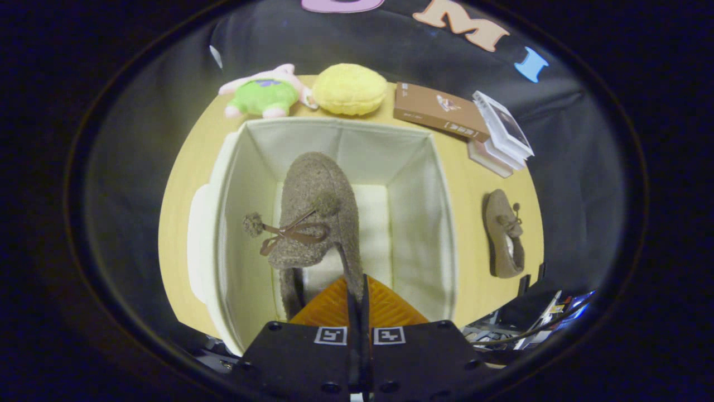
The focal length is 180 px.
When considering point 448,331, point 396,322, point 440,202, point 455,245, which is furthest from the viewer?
point 440,202

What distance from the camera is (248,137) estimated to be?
16.0cm

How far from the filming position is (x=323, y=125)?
16.6cm

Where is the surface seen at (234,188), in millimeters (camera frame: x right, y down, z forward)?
(-126, -22, 149)

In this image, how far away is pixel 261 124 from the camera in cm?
15.1

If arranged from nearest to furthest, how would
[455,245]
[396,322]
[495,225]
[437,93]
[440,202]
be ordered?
[396,322] → [455,245] → [440,202] → [495,225] → [437,93]

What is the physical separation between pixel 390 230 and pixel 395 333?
244mm

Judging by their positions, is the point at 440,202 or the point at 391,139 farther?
the point at 391,139

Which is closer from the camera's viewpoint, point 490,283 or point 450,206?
point 450,206

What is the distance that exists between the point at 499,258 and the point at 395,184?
0.303m

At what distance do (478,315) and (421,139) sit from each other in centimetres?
45.1

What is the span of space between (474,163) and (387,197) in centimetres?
31.0

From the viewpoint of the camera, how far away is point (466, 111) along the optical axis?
38.9 cm

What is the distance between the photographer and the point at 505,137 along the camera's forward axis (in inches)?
13.65

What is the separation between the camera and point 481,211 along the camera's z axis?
0.378 m

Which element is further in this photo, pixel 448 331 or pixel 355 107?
pixel 355 107

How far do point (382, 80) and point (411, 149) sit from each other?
0.274 m

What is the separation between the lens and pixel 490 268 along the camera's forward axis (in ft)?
1.106

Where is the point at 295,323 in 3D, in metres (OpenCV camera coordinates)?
(-0.036, 0.071, 0.075)

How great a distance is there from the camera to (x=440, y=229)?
16.0cm

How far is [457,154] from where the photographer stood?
1.357 feet

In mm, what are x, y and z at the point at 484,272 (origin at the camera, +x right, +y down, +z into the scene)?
(288, 171, 332)

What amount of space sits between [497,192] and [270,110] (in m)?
0.522
